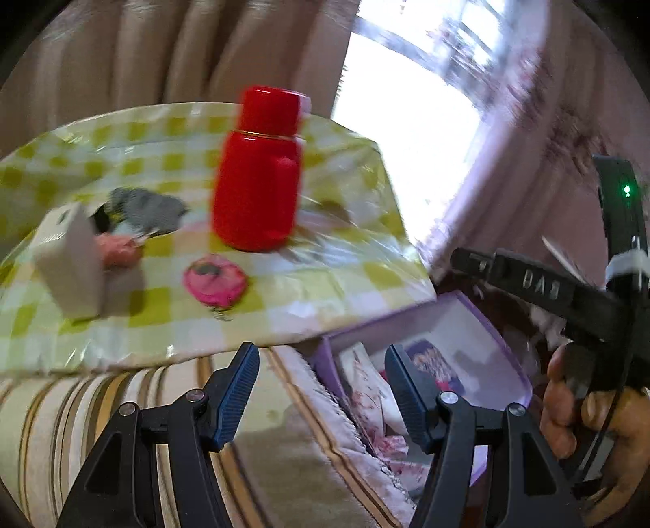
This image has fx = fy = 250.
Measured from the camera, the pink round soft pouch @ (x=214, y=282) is twenty-seven centimetres away.
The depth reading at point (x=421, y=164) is one hundred five centimetres.
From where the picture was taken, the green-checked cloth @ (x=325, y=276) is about thirty-six centimetres away.
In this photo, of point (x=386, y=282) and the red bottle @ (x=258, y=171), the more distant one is point (x=386, y=282).
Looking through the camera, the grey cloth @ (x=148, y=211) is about thirty-two centimetres away.
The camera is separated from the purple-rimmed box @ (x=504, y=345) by thirty-four centimetres.
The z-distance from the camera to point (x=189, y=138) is fifty-one centimetres.
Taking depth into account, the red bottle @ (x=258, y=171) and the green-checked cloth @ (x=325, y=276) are seventeen centimetres apart.
